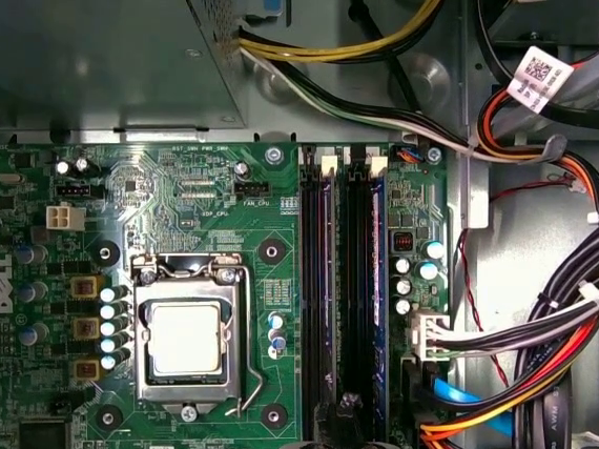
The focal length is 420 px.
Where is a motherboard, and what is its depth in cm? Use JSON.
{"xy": [183, 294], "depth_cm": 18.3}
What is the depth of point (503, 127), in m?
0.162
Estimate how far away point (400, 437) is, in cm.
18.4
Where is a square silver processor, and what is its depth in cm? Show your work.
Pixel: (186, 346)
Edge pixels: (183, 302), (185, 374)
Size in the image = sqrt((185 - 183)^2 + (374 - 302)^2) = 72 px
Real size ≈ 3.2 cm
Distance = focal length * real size / size in the image = 420 * 3.2 / 72 = 18.7 cm
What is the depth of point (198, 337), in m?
0.183
